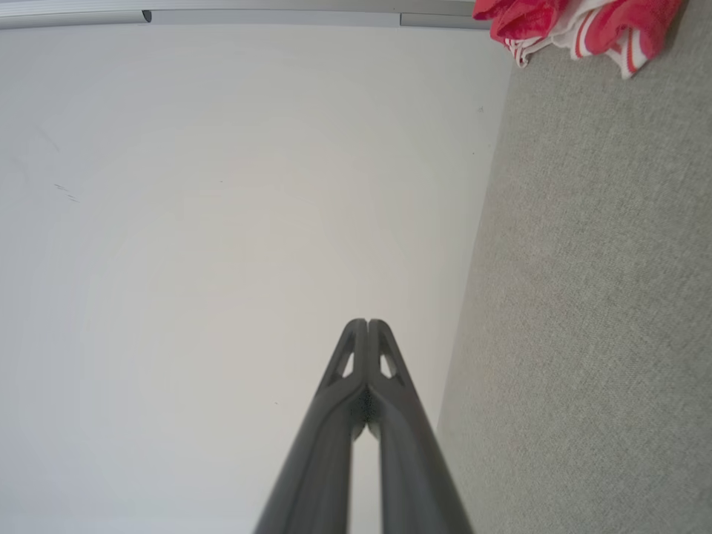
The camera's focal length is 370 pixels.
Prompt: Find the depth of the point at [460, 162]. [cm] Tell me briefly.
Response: Roughly 61.3 centimeters from the viewpoint.

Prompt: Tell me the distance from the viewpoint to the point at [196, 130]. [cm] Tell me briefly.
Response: It's roughly 59.2 centimeters from the lens.

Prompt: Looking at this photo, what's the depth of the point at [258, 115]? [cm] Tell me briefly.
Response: Approximately 58.4 centimeters.

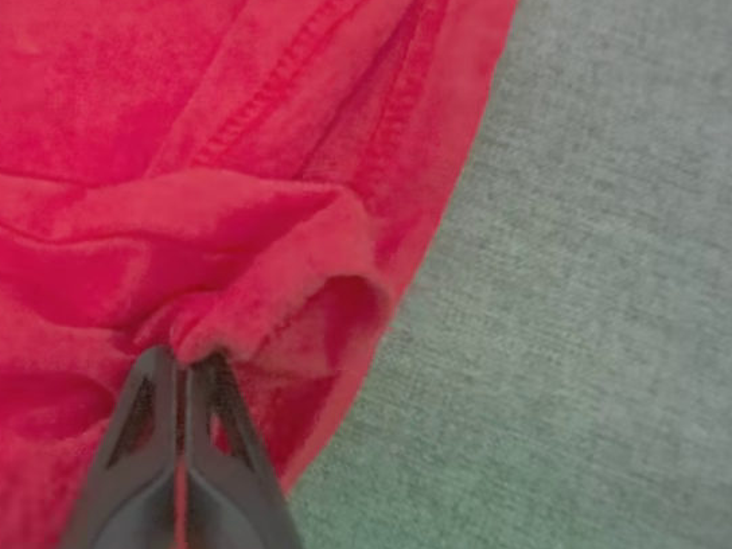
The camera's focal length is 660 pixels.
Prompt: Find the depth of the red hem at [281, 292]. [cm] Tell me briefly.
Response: Roughly 9.9 centimeters from the viewpoint.

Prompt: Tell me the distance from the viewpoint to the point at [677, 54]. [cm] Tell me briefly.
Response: It's roughly 14.3 centimeters from the lens.

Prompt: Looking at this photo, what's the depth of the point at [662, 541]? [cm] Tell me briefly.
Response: Approximately 11.9 centimeters.

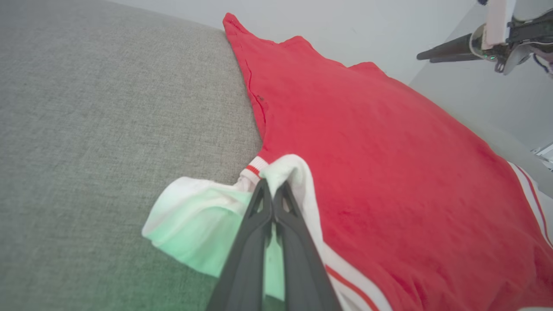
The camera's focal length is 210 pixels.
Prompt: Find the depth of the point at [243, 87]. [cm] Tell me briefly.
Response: Roughly 19.9 centimeters from the viewpoint.

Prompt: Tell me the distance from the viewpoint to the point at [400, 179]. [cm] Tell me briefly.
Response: It's roughly 18.3 centimeters from the lens.

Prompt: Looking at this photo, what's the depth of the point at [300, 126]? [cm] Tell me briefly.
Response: Approximately 18.1 centimeters.

